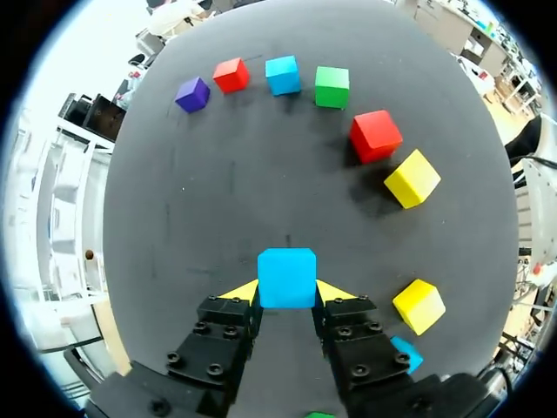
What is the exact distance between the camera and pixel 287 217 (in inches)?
5.90

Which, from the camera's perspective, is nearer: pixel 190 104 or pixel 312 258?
pixel 312 258

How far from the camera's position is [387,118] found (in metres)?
0.113

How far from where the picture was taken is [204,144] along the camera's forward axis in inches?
6.92

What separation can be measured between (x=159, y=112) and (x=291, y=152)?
23.9cm

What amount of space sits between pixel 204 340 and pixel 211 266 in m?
0.109

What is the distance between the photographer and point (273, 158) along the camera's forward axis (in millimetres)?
158

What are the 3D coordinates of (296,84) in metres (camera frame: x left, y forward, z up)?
(-0.010, 0.151, 0.130)

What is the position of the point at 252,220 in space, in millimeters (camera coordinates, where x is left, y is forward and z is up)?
(29, 155, -6)

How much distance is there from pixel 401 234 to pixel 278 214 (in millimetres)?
106

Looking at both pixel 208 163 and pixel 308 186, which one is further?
pixel 208 163

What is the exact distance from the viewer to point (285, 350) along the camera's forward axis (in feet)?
0.446

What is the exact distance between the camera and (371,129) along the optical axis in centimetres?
11.5

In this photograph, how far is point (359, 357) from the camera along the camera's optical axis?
0.151ft

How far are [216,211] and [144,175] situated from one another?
0.141 meters

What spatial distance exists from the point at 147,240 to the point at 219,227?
0.377 feet

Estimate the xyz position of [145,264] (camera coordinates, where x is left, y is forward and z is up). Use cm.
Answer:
(17.9, 17.5, -6.5)

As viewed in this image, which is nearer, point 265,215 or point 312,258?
point 312,258

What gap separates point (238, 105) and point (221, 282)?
186mm

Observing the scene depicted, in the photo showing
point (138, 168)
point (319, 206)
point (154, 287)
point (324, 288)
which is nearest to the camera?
point (324, 288)

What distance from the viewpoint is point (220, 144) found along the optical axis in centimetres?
17.1

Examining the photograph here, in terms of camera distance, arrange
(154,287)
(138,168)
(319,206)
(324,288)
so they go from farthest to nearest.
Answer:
(138,168) → (154,287) → (319,206) → (324,288)

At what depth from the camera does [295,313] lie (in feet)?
0.457
